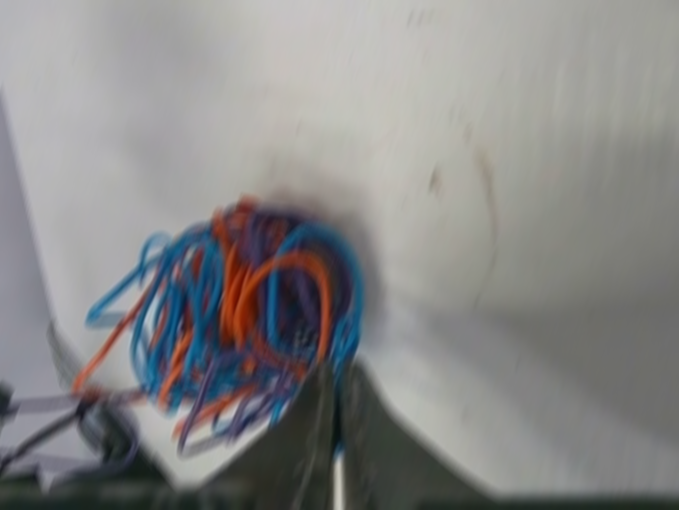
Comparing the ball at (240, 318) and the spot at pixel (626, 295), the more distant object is the ball at (240, 318).
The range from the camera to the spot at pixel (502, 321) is 143 millimetres.
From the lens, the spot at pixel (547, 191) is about 125 millimetres away.
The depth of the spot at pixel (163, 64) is 268 millimetres.
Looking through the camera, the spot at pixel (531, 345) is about 137 millimetres away.
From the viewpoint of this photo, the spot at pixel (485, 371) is 151 millimetres away.
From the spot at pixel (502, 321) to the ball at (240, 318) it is 75 millimetres.
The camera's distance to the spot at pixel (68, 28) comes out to 370 millimetres.
